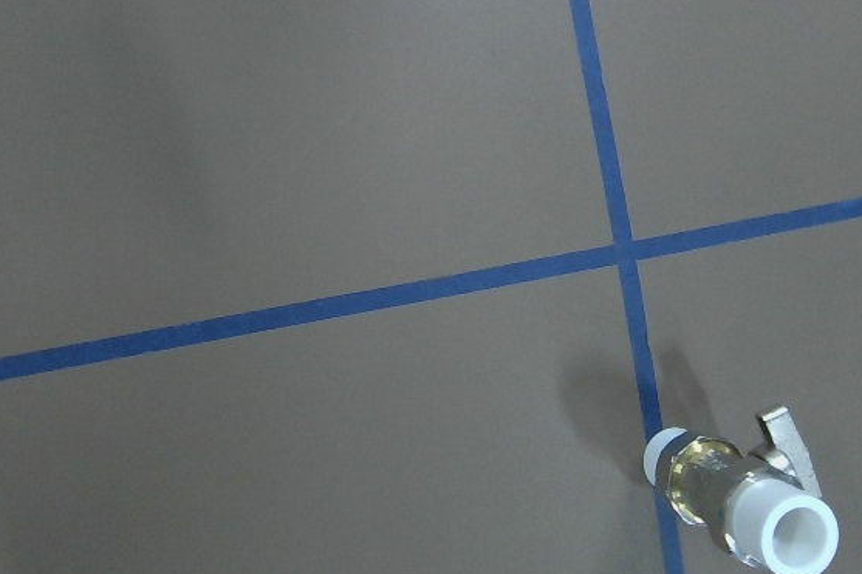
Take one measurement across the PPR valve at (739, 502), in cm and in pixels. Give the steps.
Real span: about 6.0 cm
Opposite edges: (688, 524), (814, 472)
Span in pixels = sqrt((814 - 688)^2 + (524 - 472)^2) = 136 px
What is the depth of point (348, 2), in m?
0.340
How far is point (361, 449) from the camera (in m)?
0.343
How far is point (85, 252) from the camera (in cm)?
32.5
